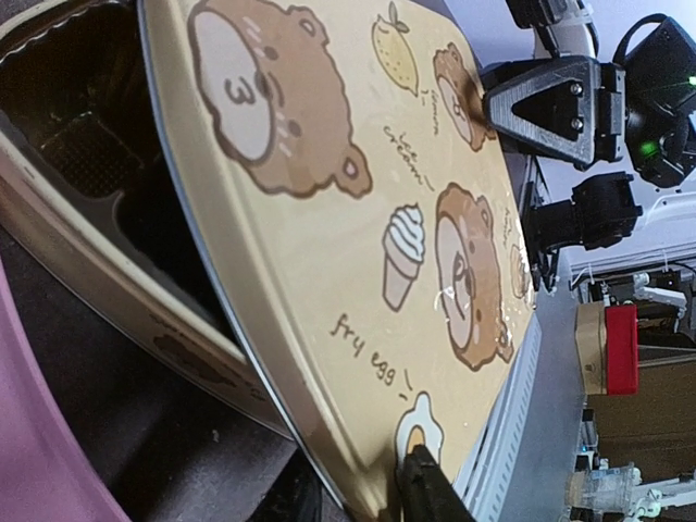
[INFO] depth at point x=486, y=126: 0.19 m.
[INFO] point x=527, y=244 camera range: 0.42 m.
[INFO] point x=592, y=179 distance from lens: 0.39 m.
